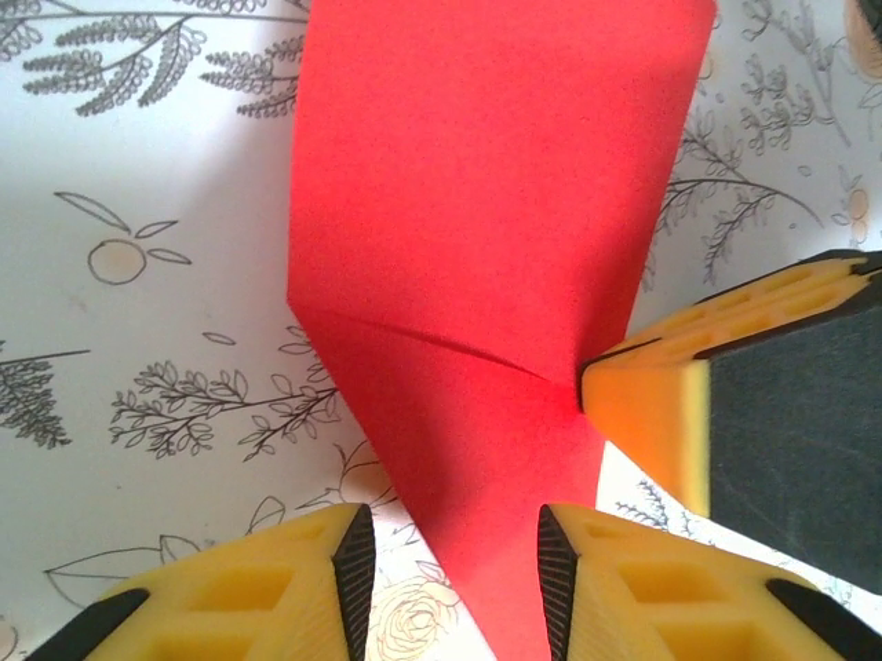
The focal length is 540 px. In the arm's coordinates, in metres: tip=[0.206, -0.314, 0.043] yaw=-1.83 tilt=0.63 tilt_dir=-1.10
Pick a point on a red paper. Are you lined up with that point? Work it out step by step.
Red paper: at (485, 145)
Spot straight below the gripper: (393, 481)
Error right in the image ~ 0.021 m
Error up in the image ~ 0.075 m
Image right, in the arm's axes = (cos(yaw), sin(yaw)) = (cos(-1.83), sin(-1.83)) = (-0.256, -0.967)
Image up, in the arm's axes = (-sin(yaw), cos(yaw)) = (0.967, -0.256)
Move = error right * image right + error up * image up = 0.021 * (-0.256, -0.967) + 0.075 * (0.967, -0.256) = (0.067, -0.040) m
New position = tip + move = (0.206, -0.314) + (0.067, -0.040) = (0.273, -0.354) m
Length of the move = sqrt(0.067**2 + (-0.040)**2) = 0.078 m
Lined up (within 0.02 m)? 0.078 >= 0.02, so no
